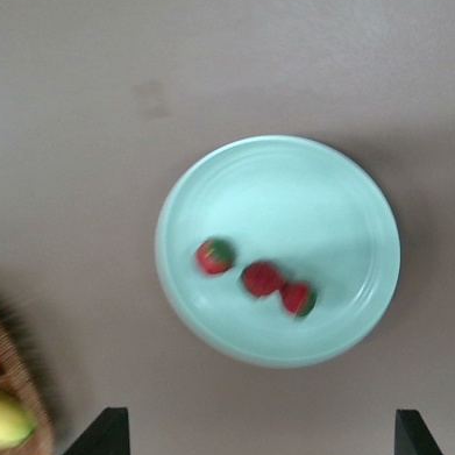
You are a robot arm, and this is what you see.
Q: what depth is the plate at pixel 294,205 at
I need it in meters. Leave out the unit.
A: 0.378
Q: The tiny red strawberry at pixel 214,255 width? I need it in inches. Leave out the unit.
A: 1.3
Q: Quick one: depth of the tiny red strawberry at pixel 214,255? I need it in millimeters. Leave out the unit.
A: 381
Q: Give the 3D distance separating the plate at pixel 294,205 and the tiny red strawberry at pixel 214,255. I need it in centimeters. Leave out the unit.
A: 8.0
